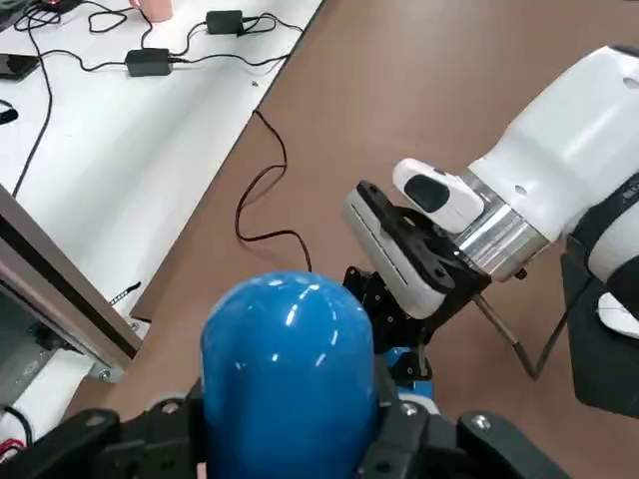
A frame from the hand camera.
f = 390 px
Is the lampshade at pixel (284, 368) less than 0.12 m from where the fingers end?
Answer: Yes
